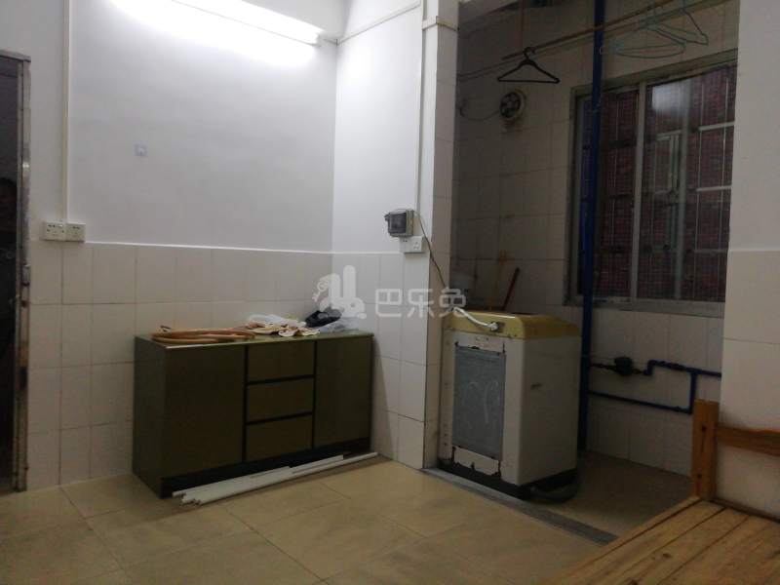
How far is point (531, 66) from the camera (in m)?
3.71
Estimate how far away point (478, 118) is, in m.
4.32
